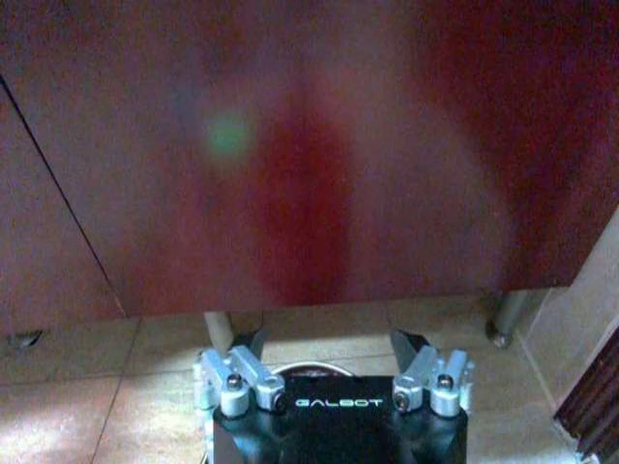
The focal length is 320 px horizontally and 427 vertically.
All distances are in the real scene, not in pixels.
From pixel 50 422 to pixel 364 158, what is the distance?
74.1cm

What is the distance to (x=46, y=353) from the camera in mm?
738

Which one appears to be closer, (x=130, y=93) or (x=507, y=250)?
(x=130, y=93)

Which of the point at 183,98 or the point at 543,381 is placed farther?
the point at 543,381

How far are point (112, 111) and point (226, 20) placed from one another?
0.16 meters

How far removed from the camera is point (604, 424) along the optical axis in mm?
506

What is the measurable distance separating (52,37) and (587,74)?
585mm

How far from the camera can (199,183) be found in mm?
411

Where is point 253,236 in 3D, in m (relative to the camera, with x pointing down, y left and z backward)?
(-0.004, 0.082, -0.458)

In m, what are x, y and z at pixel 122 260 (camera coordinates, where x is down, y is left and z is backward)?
(0.023, 0.283, -0.472)

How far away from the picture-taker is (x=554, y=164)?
1.363 ft

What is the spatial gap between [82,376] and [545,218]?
3.035 ft

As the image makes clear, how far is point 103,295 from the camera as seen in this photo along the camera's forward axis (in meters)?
0.51

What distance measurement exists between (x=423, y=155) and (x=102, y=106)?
387 mm

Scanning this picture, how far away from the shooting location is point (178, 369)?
27.18 inches

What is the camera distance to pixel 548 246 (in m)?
0.49

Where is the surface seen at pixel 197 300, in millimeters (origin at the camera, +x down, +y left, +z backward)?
(75, 187, -522)

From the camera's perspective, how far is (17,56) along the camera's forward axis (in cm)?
32.9

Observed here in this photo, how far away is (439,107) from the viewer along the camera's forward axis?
0.37 meters

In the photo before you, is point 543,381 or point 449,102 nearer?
point 449,102

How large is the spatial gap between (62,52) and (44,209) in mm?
179
